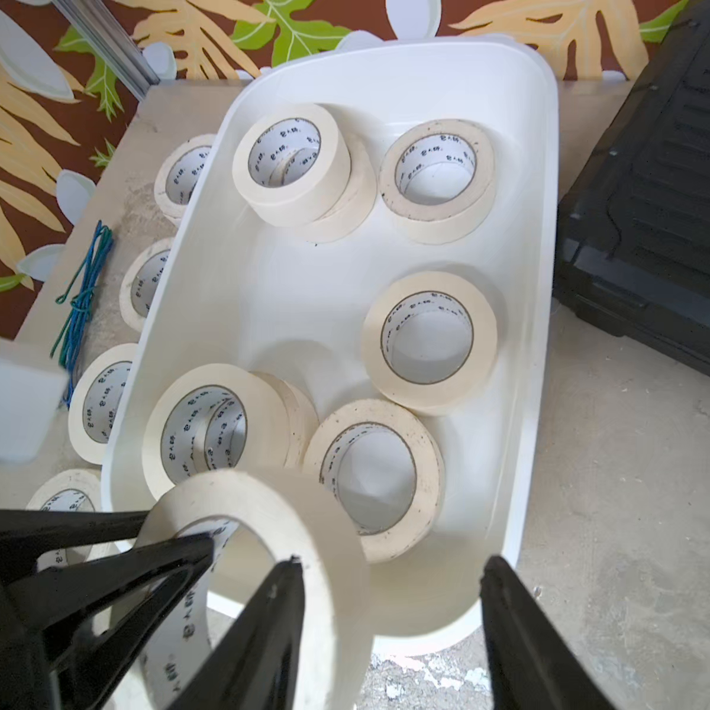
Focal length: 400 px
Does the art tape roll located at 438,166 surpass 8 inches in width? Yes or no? No
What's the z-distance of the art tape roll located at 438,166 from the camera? 17.1 inches
